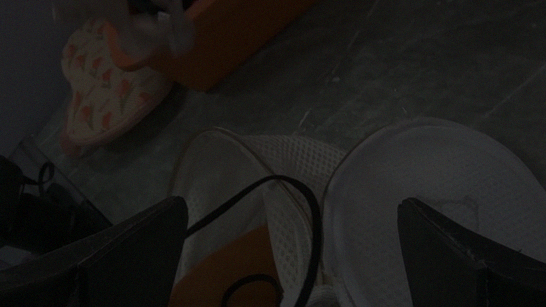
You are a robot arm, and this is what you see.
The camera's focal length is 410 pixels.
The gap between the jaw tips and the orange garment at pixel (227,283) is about 14.2 centimeters.
